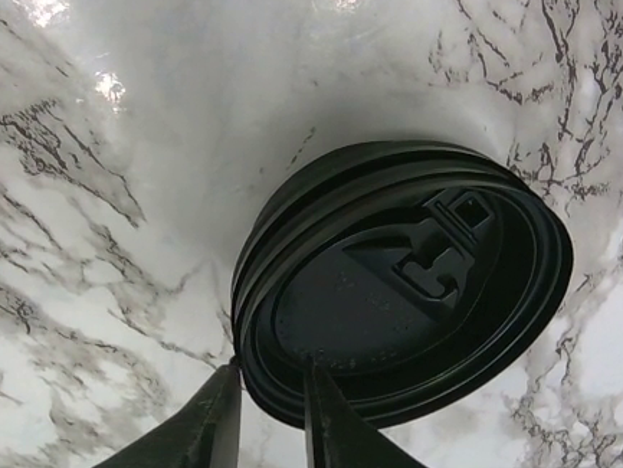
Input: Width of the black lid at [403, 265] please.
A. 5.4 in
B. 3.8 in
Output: B.
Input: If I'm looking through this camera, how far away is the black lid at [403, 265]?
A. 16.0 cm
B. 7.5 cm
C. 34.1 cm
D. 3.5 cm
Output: A.
